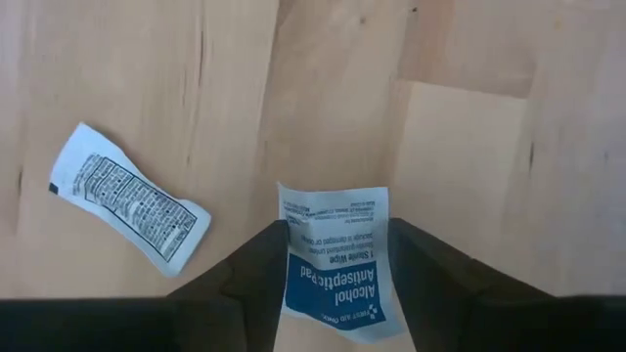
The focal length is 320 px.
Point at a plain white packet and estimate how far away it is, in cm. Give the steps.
Pixel: (99, 181)
Endpoints: (61, 152), (193, 249)
Apparent size = sqrt((193 - 61)**2 + (249 - 152)**2) = 164 px
Actual size ~ 6.4 cm
Depth = focal length * actual size / apparent size = 320 * 6.4 / 164 = 12.5 cm
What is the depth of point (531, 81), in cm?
10.9
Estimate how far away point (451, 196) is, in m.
0.114
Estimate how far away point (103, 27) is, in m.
0.119
